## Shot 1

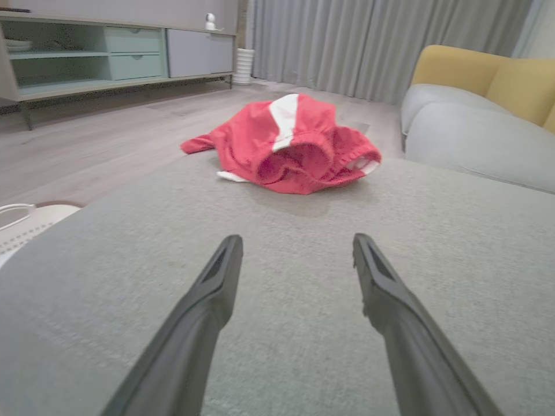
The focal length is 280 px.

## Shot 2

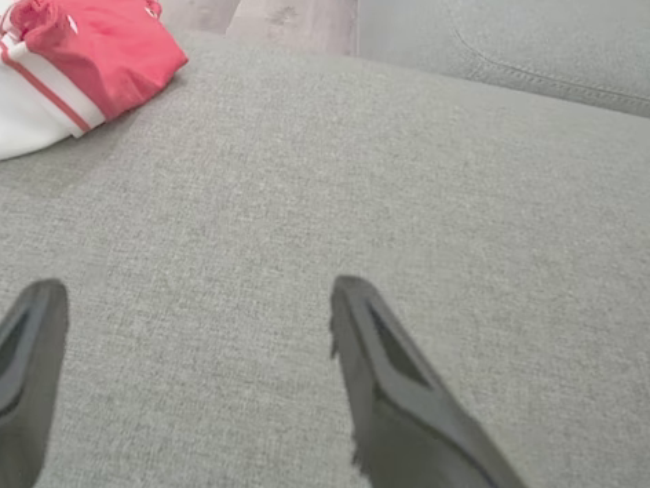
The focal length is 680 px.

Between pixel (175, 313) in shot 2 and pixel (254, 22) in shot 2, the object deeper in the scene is pixel (254, 22) in shot 2.
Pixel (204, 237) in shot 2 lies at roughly 0.3 m from the camera.
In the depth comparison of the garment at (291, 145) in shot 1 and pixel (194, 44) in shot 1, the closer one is the garment at (291, 145) in shot 1.
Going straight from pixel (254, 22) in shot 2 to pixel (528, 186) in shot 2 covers 1.3 m.
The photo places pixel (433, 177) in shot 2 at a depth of 0.3 m.
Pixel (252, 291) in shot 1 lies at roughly 0.2 m from the camera.
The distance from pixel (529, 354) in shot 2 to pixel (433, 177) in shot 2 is 0.1 m.
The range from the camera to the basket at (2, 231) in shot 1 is 0.6 m.
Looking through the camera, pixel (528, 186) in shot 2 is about 0.4 m away.
